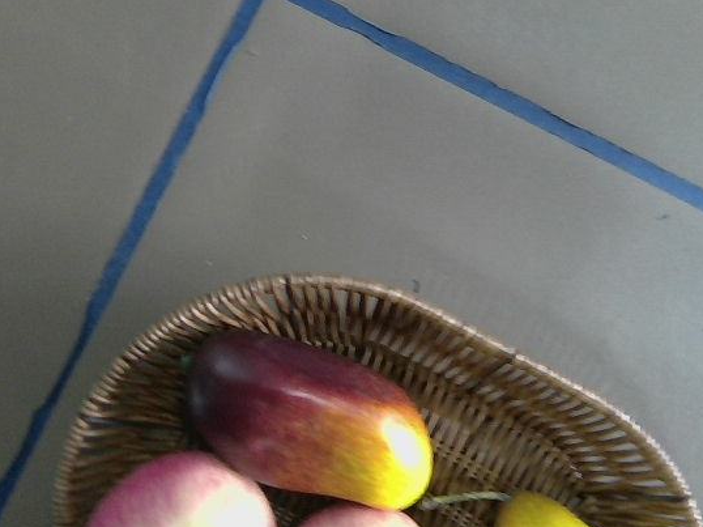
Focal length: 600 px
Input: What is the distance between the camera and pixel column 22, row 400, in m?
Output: Roughly 0.329 metres.
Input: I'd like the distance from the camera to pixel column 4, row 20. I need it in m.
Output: Around 0.316 metres.
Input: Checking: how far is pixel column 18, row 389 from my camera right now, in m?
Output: Pixel column 18, row 389 sits about 0.328 metres away.
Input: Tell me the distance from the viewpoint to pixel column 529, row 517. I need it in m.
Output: 0.288 metres from the camera.
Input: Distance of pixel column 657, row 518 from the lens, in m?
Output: About 0.288 metres from the camera.
